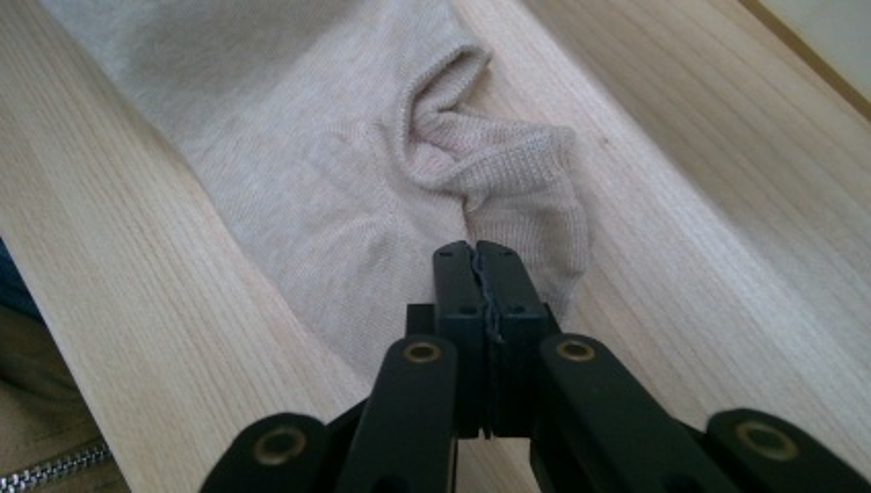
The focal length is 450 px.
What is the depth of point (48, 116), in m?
0.143
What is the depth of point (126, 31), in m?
0.138
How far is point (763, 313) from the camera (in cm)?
10.9
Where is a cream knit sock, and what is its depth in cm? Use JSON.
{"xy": [303, 95], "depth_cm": 13.1}
